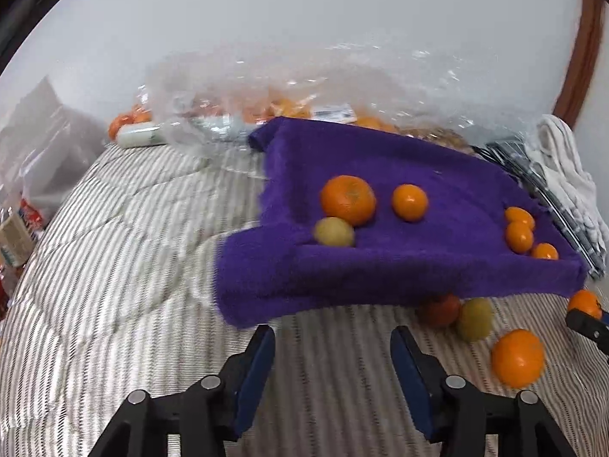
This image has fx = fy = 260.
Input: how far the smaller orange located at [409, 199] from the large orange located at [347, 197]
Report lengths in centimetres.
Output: 5.8 cm
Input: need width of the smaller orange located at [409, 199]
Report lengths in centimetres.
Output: 3.2 cm
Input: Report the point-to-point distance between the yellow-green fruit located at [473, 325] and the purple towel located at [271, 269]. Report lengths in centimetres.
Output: 12.3 cm
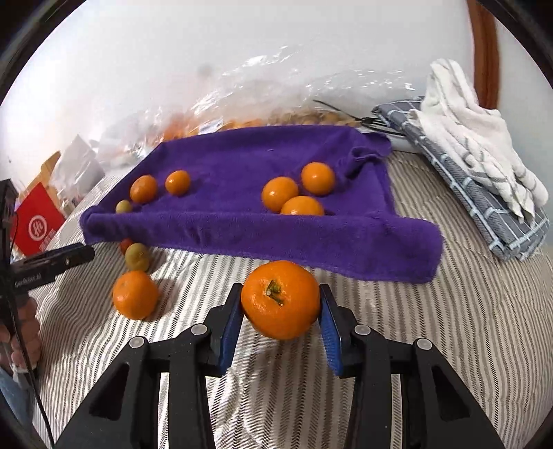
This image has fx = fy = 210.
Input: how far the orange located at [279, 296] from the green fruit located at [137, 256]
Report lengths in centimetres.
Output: 13.9 cm
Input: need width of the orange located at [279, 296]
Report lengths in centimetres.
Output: 3.9 cm
